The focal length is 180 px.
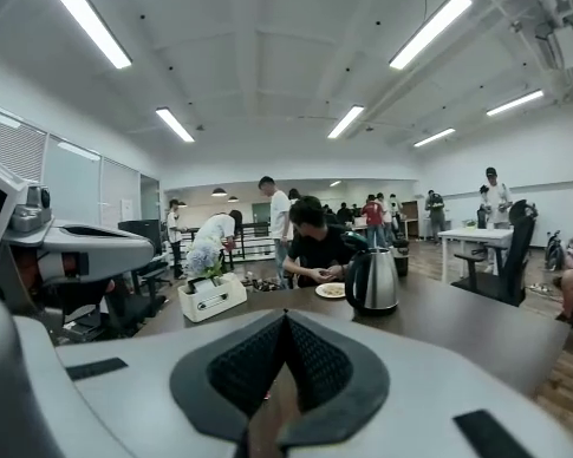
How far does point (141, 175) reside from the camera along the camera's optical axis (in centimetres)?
314.8

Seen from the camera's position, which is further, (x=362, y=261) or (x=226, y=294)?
(x=226, y=294)

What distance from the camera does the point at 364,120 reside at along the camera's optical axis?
366.5 cm

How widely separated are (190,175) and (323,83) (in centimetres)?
372.8

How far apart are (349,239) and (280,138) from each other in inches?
181.43

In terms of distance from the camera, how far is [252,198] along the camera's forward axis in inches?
217.87

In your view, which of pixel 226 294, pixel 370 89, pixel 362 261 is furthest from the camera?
pixel 370 89

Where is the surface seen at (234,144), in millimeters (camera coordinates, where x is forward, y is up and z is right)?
(4280, 2181, -1350)

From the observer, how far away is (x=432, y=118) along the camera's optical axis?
323.3 centimetres

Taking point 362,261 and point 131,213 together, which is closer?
point 362,261

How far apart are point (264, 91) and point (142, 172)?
120.25 inches

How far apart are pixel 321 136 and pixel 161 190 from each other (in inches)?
176.92

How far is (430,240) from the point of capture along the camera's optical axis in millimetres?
4884

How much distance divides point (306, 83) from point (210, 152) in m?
2.836

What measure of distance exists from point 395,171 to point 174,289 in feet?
21.014

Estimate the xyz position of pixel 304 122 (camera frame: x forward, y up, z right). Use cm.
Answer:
(415.5, 273.7, 44.7)

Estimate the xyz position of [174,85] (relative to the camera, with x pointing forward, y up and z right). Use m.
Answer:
(2.364, 2.551, -2.019)

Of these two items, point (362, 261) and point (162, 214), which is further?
point (162, 214)

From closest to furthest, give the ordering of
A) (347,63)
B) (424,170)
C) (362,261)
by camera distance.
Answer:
(362,261) < (347,63) < (424,170)

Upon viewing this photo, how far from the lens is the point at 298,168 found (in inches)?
179.93

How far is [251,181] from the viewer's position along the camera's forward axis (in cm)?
444.4

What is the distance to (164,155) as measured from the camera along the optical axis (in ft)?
13.228

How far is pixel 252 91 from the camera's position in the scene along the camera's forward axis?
9.844ft
